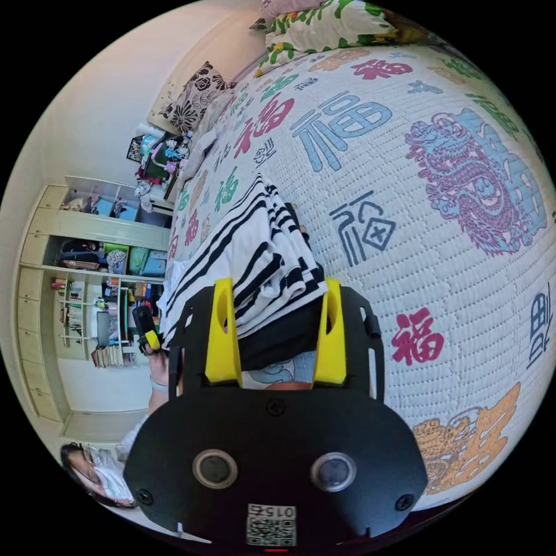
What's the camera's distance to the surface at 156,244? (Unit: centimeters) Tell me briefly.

203.3 centimeters.

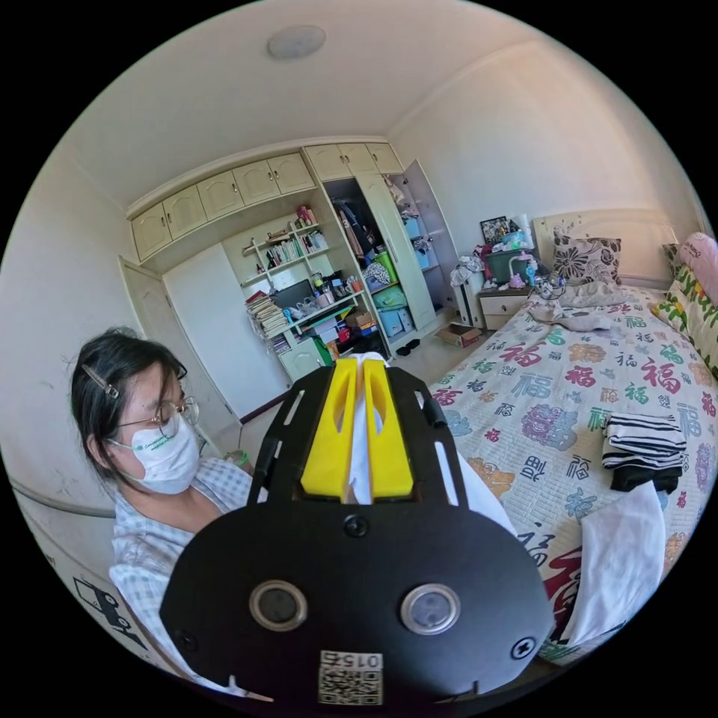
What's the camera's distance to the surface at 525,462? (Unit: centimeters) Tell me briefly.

40.7 centimeters.

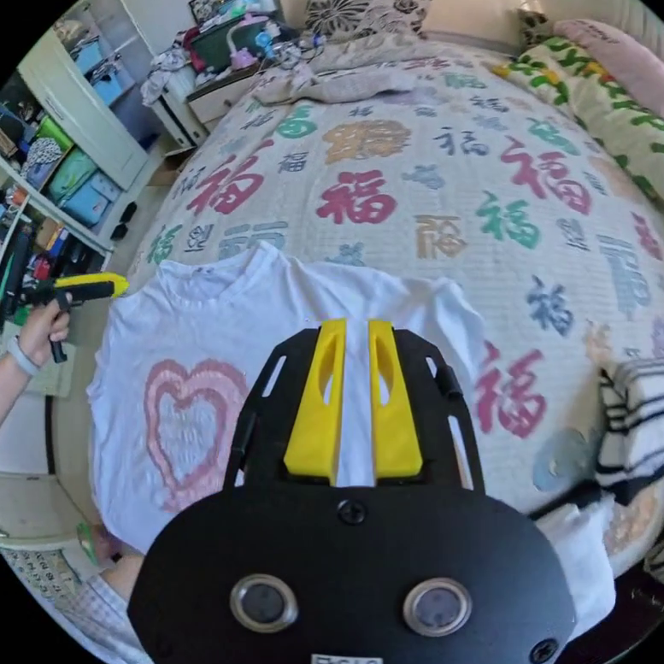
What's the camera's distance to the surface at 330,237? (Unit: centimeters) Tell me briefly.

35.2 centimeters.

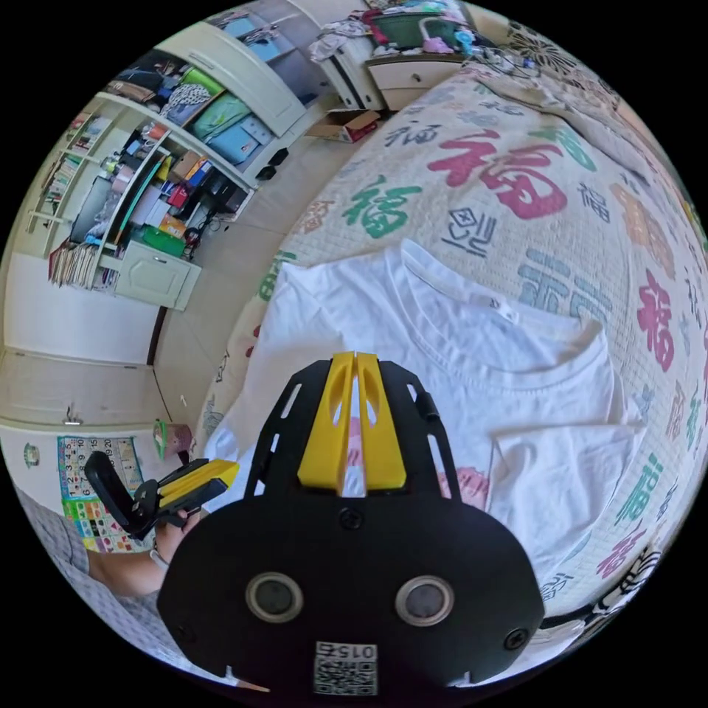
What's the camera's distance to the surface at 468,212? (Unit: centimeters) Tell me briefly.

18.2 centimeters.

